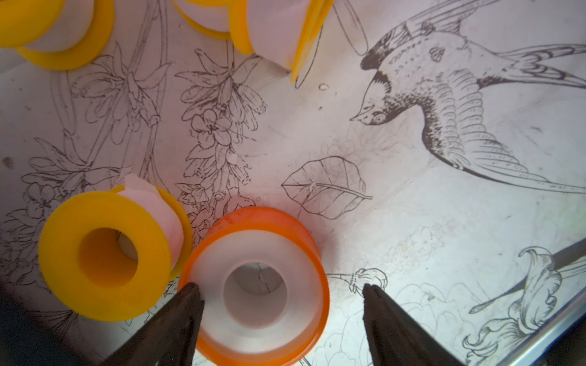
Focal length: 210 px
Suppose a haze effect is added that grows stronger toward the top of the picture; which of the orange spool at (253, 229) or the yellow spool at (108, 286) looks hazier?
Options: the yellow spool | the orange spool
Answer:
the orange spool
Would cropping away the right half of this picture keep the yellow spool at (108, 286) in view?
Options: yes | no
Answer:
yes
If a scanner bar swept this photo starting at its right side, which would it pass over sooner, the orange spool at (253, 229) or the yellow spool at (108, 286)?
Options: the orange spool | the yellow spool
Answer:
the orange spool
